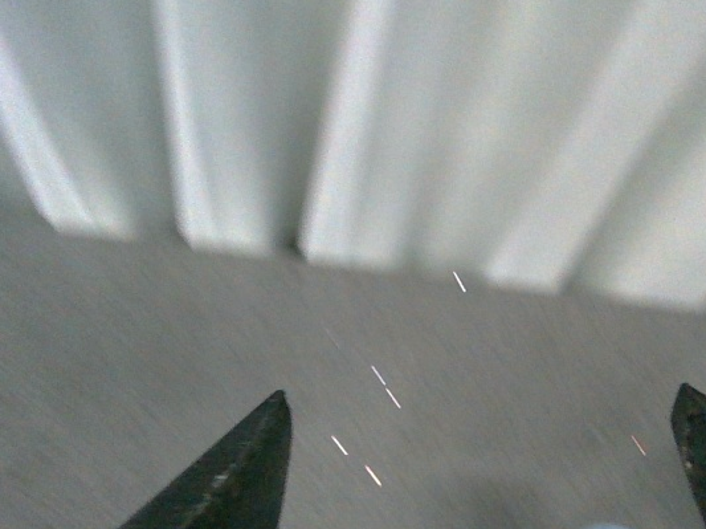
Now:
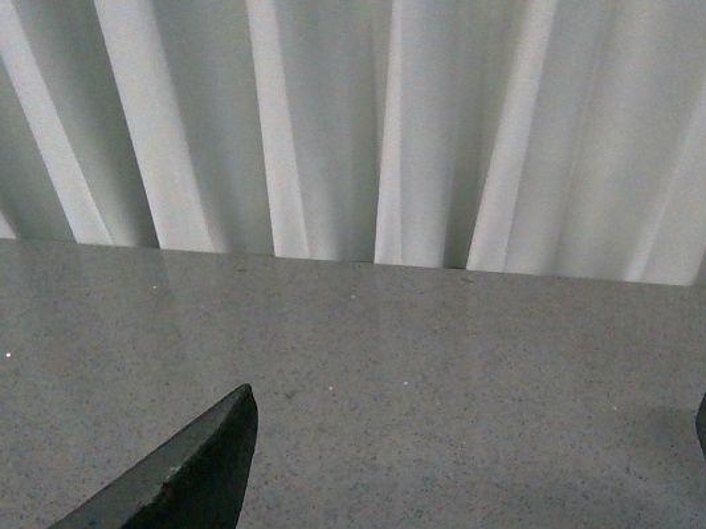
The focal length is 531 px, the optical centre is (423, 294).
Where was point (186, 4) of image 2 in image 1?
out of view
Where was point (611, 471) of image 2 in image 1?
out of view
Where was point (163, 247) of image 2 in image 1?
out of view
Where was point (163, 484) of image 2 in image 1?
on the gripper
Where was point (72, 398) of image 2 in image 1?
out of view
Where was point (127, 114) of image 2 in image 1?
out of view
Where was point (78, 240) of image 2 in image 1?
out of view
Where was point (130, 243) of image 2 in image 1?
out of view
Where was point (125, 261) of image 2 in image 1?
out of view
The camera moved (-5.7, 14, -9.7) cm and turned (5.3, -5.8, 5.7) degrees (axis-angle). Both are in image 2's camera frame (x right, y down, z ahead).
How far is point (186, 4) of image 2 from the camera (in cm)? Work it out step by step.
Match in image 1: out of view, so can't triangulate
Depth by eye ~ 54.6 cm
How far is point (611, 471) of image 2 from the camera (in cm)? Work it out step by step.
Match in image 1: out of view, so can't triangulate
Depth by eye ~ 41.4 cm
